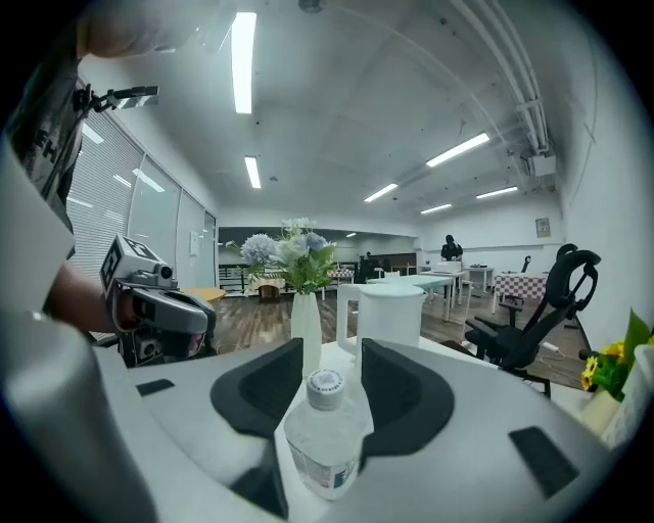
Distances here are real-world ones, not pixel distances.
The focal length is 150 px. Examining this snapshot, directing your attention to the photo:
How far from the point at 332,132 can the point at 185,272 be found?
403.4 cm

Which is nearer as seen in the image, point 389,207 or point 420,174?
point 420,174

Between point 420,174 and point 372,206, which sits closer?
point 420,174

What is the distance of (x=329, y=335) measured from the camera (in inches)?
85.52

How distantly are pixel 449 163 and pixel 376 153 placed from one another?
199.7 centimetres

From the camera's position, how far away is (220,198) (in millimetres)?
4089

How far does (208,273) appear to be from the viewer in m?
3.446

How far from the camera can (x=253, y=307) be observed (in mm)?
3352

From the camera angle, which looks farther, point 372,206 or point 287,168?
point 372,206

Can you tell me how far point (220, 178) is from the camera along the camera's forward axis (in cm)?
356.9

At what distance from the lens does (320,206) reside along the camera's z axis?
5202mm

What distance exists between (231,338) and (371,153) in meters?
4.789

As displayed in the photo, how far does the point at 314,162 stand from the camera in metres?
3.757

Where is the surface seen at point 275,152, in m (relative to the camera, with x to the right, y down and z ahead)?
(-1.296, -2.716, 3.225)

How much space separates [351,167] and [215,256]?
4655mm

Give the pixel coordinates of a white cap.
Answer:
[326, 383]

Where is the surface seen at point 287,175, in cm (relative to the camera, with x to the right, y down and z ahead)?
(-122.2, -265.8, 423.1)

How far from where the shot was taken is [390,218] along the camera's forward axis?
606.5cm
